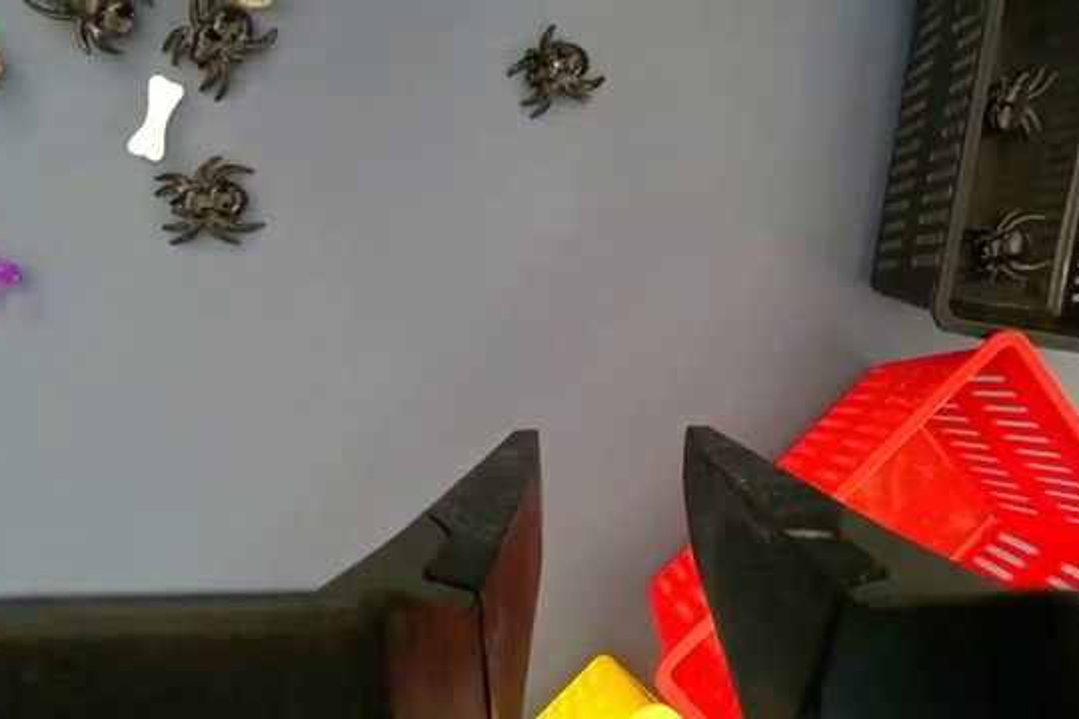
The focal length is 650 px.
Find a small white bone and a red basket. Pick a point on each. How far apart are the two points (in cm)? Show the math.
Small white bone: at (146, 146), depth: about 19.8 cm
Red basket: at (956, 450), depth: about 25.4 cm
Difference in the image plane: about 30.3 cm
Depth difference = 25.4 - 19.8 = 5.6 cm
Distance = sqrt(difference in the image plane^2 + depth difference^2) = sqrt(30.3^2 + 5.6^2) = 30.8 cm
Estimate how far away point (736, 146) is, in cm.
23.4
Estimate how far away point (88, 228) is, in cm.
20.0
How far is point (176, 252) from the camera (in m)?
0.205
